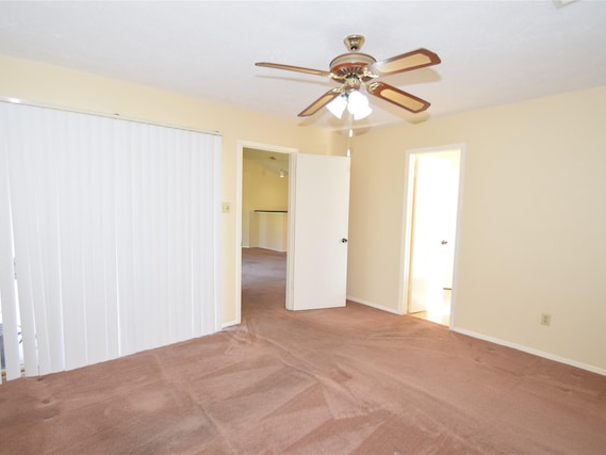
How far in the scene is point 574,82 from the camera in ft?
8.38

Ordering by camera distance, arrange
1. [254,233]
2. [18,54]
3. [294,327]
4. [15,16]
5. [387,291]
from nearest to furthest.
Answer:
1. [15,16]
2. [18,54]
3. [294,327]
4. [387,291]
5. [254,233]

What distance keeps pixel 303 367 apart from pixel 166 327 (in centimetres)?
140

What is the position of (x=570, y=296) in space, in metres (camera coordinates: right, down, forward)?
(2.35, 0.61, 2.84)

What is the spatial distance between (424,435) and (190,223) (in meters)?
2.60

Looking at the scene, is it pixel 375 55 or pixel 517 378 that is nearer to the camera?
pixel 375 55

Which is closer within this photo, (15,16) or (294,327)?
(15,16)

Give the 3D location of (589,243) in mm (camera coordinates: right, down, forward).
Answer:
(2418, 135, 2726)

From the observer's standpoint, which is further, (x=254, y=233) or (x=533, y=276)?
(x=254, y=233)

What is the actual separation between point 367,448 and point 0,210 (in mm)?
2893

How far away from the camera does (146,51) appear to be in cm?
224

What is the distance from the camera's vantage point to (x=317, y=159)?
4.16 metres

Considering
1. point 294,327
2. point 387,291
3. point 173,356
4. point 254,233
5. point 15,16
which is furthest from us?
point 254,233

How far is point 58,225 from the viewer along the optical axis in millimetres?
2574

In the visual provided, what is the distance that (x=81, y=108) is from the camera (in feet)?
8.62

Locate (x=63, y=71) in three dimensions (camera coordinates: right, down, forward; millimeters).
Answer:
(-1842, -1195, 2557)

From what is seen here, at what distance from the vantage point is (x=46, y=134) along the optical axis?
2.49 m

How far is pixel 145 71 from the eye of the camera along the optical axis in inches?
102

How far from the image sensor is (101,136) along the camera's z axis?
2.71 m

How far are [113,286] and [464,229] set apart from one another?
3.48 m

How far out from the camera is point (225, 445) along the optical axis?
1857 mm

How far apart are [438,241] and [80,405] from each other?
13.6ft

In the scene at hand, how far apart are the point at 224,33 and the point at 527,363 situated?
3.52 m
